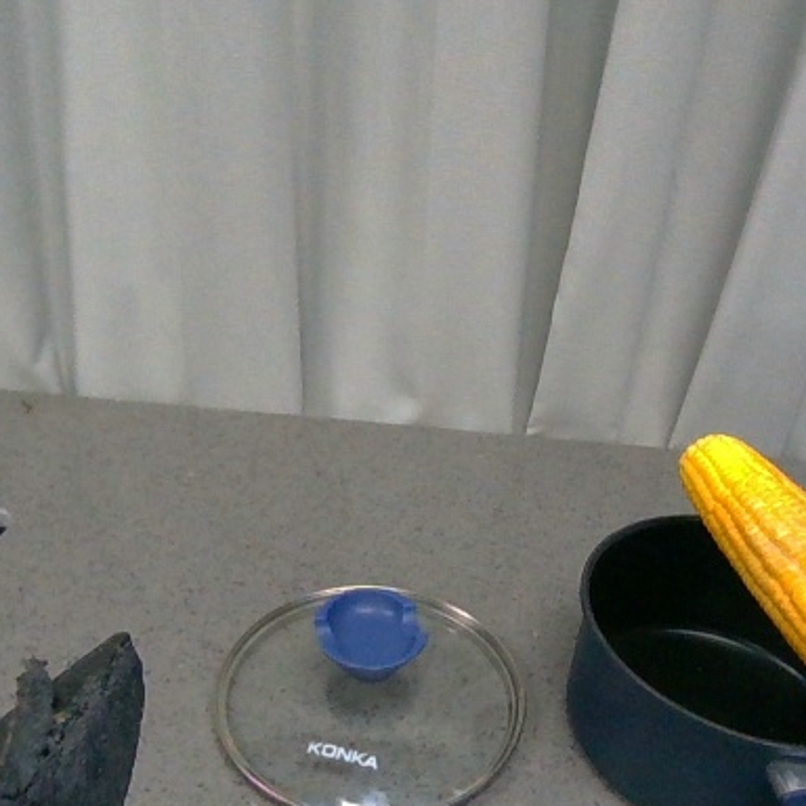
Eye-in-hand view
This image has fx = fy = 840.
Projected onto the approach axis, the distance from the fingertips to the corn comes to 230mm.
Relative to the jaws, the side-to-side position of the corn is 144mm to the right.
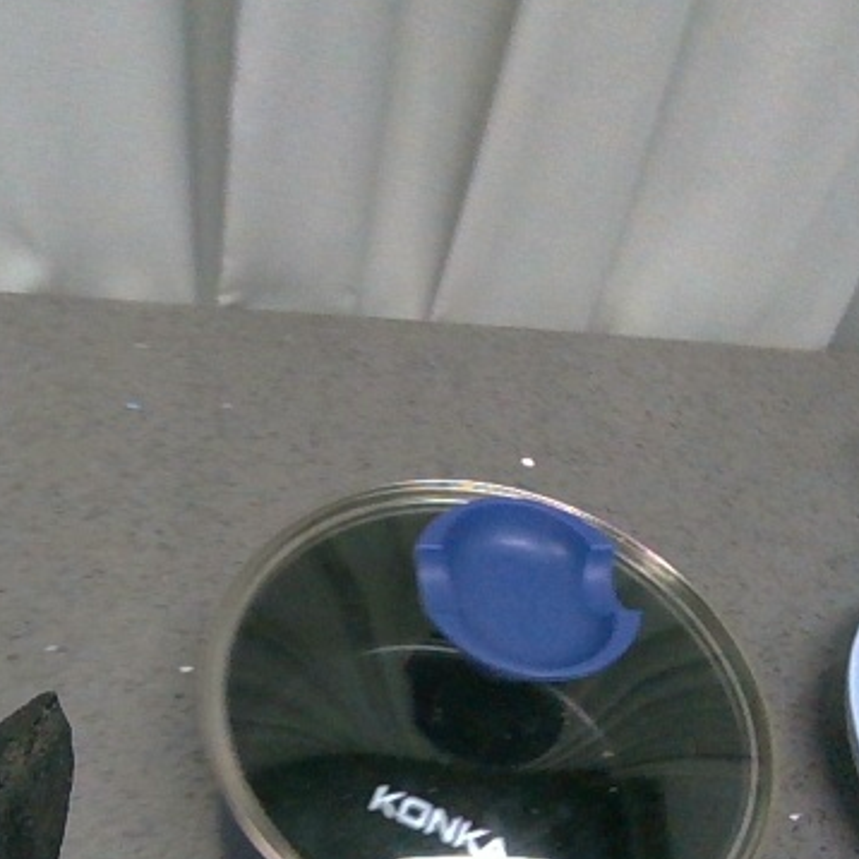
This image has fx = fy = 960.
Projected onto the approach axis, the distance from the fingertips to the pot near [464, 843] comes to 95mm.
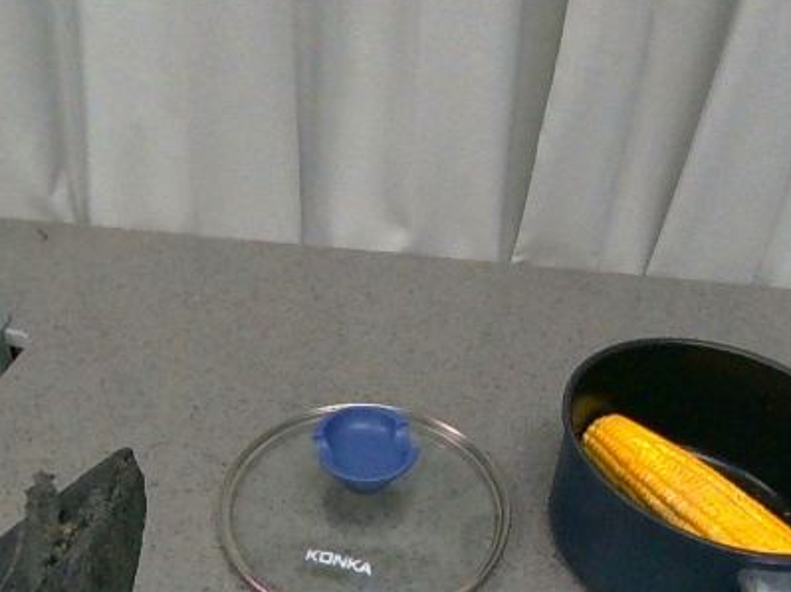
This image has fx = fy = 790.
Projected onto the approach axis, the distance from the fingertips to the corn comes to 252mm.
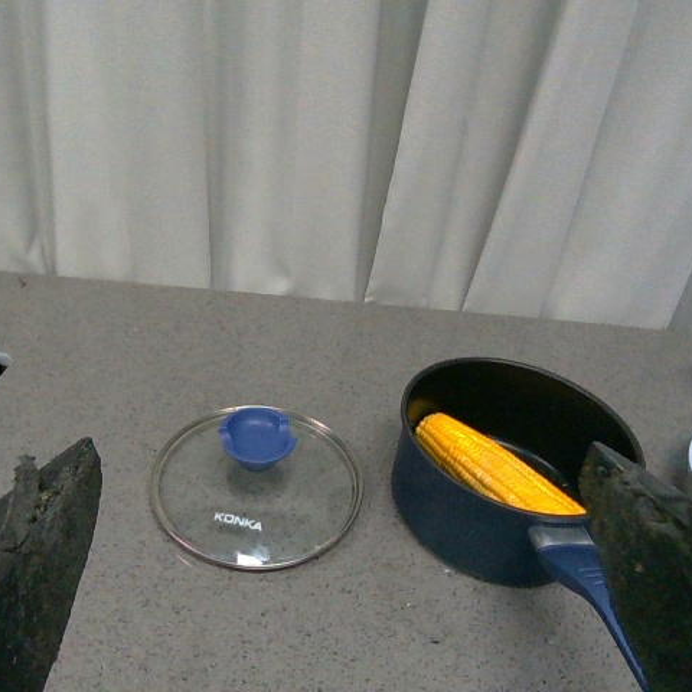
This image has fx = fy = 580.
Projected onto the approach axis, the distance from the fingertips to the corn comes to 255mm.
